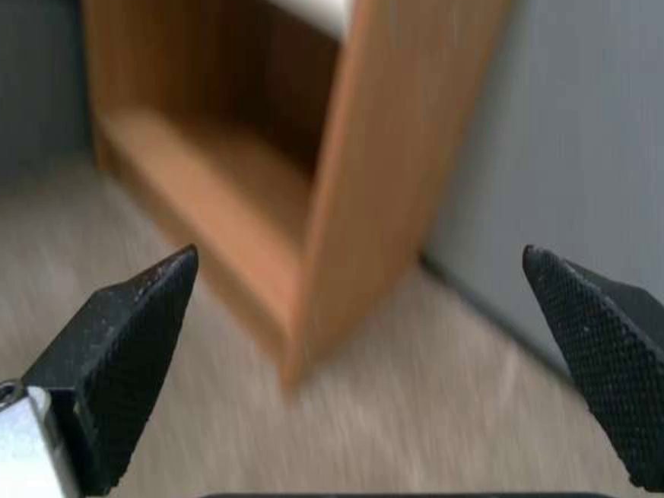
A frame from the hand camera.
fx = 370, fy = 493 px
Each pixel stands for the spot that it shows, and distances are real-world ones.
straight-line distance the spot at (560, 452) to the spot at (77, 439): 19.5 inches.
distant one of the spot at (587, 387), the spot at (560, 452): The spot at (560, 452).
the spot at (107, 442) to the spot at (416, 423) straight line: 14.0 inches.
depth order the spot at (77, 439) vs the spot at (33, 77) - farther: The spot at (33, 77).
